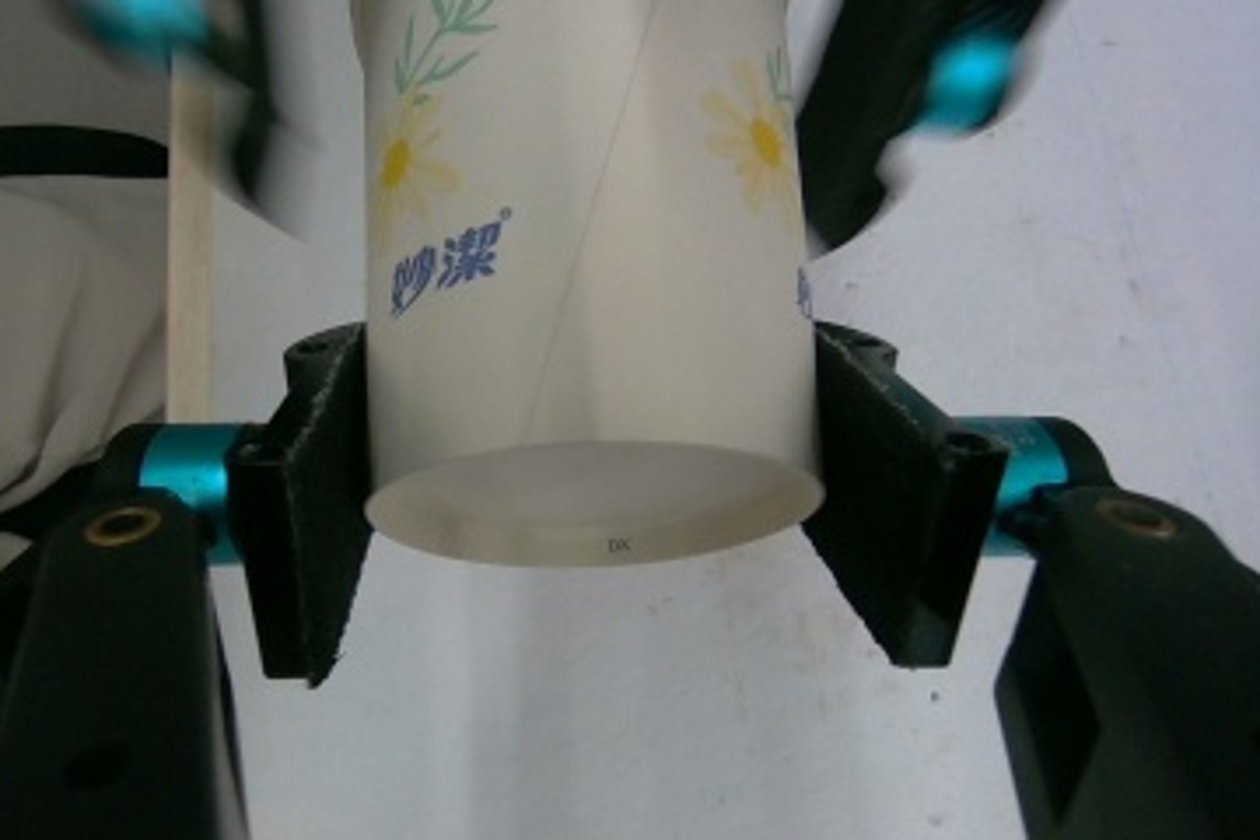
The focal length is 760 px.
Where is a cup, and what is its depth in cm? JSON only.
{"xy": [586, 264], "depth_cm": 6.7}
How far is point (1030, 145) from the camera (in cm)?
25.8
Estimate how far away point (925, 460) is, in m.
0.07
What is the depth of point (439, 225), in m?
0.07
